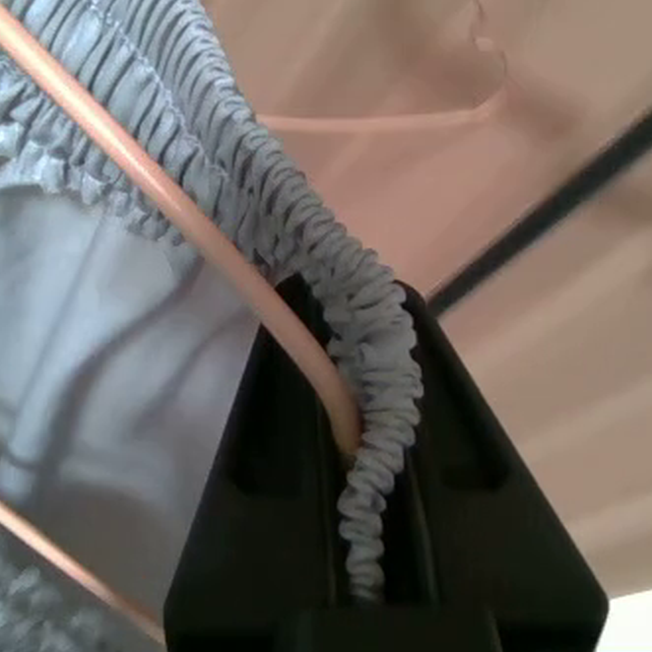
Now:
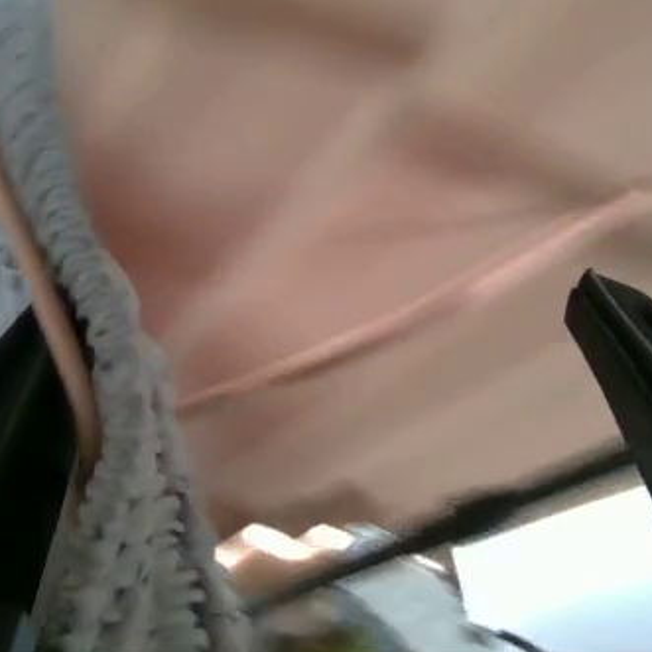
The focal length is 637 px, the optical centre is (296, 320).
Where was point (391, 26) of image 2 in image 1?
out of view
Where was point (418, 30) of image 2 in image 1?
out of view
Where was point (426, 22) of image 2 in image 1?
out of view
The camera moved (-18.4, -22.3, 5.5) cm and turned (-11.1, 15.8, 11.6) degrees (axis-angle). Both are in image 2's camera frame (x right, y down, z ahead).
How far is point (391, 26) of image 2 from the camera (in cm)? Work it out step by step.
Same point in image 1: out of view, so can't triangulate
Estimated depth ~ 31.7 cm
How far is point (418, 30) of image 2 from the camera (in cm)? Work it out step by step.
Same point in image 1: out of view, so can't triangulate
Estimated depth ~ 32.1 cm
